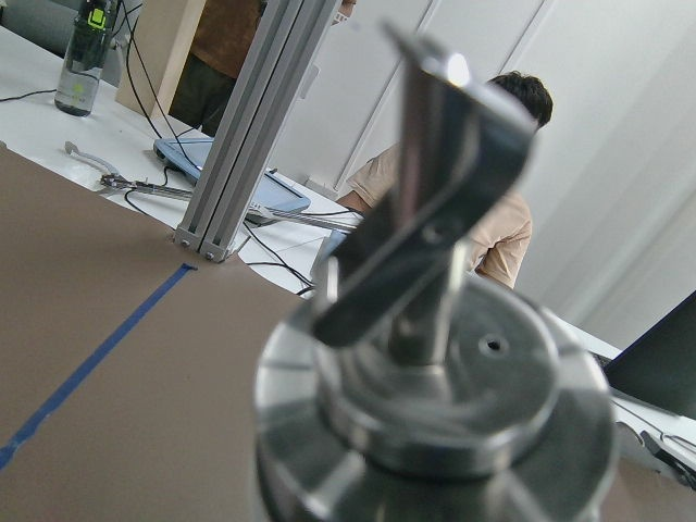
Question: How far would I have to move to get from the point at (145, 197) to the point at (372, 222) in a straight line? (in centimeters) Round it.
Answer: ~83 cm

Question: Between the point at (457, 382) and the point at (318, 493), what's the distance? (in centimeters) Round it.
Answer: ~4 cm

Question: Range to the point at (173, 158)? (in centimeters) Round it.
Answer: ~101 cm

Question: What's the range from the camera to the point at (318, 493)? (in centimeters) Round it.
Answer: ~12 cm

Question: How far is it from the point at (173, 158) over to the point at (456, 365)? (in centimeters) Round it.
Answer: ~98 cm

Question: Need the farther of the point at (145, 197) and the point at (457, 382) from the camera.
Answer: The point at (145, 197)

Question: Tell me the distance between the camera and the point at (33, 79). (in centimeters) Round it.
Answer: ~107 cm

